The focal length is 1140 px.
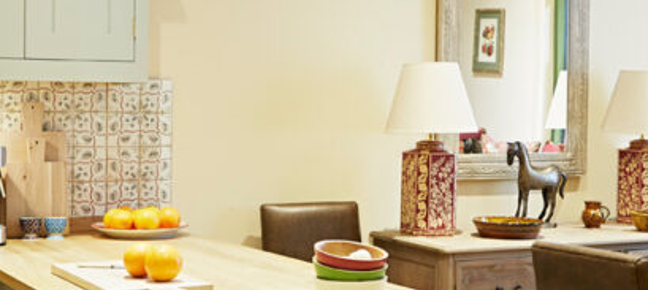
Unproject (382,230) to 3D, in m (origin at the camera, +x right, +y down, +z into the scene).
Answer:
(0.23, 0.33, 4.37)

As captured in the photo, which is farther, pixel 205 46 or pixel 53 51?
pixel 205 46

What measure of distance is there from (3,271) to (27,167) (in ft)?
2.74

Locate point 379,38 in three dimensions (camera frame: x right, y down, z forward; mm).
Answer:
(214, -410, 4402)

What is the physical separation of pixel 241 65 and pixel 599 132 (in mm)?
1669

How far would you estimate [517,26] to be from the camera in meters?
4.63

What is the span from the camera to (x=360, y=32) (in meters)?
4.37

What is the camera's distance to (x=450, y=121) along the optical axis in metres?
4.07

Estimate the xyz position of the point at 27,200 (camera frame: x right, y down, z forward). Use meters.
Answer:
(-0.96, 0.18, 3.66)

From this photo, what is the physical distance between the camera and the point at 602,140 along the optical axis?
16.1 feet

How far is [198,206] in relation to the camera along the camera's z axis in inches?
160

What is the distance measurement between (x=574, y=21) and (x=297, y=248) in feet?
5.28

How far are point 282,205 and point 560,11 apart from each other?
1501mm

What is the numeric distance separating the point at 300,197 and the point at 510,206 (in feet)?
3.11

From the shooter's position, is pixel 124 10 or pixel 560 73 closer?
pixel 124 10

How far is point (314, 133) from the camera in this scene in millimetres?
4297

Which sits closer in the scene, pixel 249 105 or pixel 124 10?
pixel 124 10

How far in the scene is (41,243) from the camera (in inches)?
137

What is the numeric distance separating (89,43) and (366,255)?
152 centimetres

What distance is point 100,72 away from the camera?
3.46m

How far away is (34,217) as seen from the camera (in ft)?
11.9
